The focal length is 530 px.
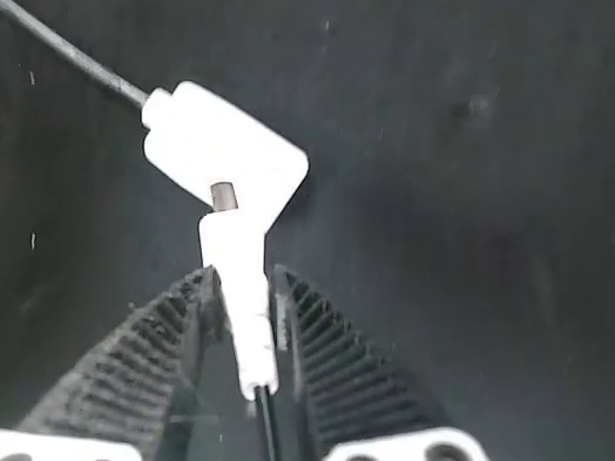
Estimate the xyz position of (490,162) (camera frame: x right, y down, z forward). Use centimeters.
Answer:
(6.3, -2.4, 19.0)

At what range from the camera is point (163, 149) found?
0.168 m

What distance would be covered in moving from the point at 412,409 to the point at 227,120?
0.360 ft

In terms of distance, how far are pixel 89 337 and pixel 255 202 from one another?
0.087 m

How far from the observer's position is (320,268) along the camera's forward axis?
0.196m

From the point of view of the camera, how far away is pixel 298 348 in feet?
0.333

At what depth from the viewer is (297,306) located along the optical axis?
11.4 centimetres

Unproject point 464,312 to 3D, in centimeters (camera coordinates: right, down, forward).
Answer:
(5.7, 3.0, 20.1)

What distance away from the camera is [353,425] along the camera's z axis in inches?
3.32

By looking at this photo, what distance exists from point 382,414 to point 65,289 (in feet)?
0.490

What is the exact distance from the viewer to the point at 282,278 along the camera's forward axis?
0.124 m

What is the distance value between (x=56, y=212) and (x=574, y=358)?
0.197m

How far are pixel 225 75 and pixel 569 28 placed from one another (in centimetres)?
11.6

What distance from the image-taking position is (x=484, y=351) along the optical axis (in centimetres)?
20.4

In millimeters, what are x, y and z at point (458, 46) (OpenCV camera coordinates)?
(51, -62, 181)

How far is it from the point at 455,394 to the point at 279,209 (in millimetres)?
100

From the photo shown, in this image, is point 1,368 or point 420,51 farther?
point 1,368

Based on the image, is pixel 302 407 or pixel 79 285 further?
pixel 79 285

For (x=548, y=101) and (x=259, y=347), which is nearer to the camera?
(x=259, y=347)

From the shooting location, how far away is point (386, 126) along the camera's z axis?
0.609 ft

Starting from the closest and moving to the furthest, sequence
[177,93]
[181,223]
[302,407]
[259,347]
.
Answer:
[302,407] → [259,347] → [177,93] → [181,223]

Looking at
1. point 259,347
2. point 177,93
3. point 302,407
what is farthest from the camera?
point 177,93

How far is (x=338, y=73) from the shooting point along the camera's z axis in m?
0.181
